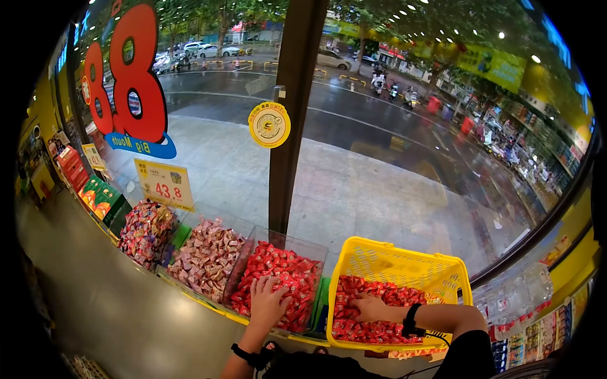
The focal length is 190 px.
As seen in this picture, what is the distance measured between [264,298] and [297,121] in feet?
1.46

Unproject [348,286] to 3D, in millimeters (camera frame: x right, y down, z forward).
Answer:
(132, 317, 623)

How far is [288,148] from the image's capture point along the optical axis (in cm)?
48.8

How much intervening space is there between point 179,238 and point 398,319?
827 millimetres

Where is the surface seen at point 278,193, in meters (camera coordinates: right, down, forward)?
(-0.100, -0.011, 0.600)

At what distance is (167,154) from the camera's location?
0.63m

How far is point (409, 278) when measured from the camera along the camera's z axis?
0.62 meters

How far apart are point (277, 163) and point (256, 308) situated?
0.38 metres

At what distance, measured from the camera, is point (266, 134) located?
348 mm

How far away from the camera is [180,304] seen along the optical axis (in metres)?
1.28

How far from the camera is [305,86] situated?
0.38 meters

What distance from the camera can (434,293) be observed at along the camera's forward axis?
0.58 m

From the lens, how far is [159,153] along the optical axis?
0.64m

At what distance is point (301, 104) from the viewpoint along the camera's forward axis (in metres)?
0.41

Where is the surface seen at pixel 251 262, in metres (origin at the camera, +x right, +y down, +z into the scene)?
(-0.202, 0.225, 0.615)
